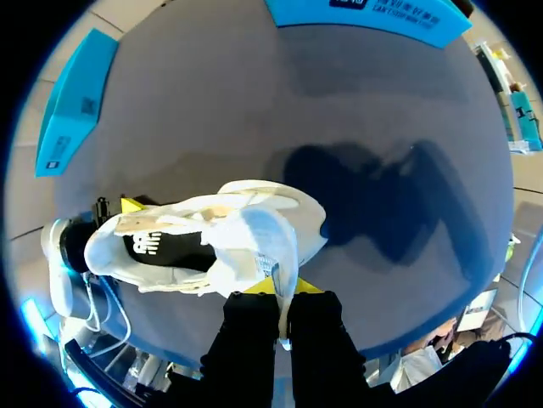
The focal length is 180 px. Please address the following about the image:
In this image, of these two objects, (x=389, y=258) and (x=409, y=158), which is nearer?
(x=409, y=158)

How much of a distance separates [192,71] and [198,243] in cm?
24.3

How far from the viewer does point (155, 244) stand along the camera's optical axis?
18.0 centimetres

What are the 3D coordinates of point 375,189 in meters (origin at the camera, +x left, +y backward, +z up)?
(-0.113, -0.198, 0.025)

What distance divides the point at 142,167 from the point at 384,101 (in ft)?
1.182

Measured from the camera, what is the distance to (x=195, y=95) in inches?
7.30

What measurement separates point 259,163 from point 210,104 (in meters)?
0.105

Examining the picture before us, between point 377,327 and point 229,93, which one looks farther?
point 377,327

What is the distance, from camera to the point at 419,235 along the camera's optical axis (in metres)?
0.205

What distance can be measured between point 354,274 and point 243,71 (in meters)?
0.307

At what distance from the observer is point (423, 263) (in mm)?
212

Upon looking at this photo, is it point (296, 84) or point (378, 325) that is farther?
point (378, 325)

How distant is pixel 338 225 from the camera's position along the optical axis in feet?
0.679

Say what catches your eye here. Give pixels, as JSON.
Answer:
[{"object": "tongue", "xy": [270, 256]}]

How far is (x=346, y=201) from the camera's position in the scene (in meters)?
0.202

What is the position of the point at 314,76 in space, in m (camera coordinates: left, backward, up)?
(-0.039, -0.179, 0.167)

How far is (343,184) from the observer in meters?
0.199

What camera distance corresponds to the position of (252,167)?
0.656ft
